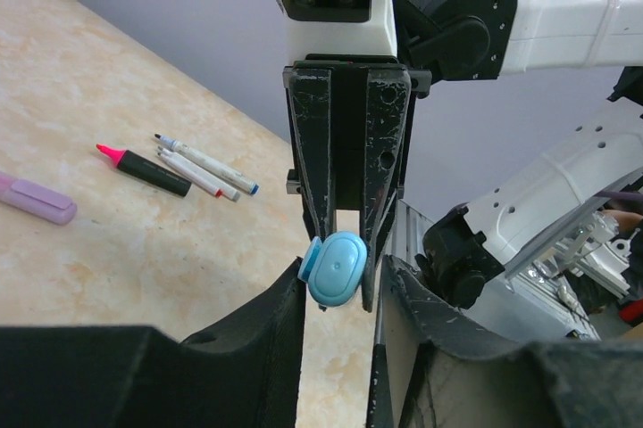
The left/right displacement of the light blue pen cap at (330, 271) relative to the tool tip is 0.2 inches left.
The light blue pen cap at (330, 271) lies at roughly 4.4 inches from the camera.
Moving straight along its axis, the tool tip reaches the level of the pink highlighter at (20, 193) after 4.9 inches.
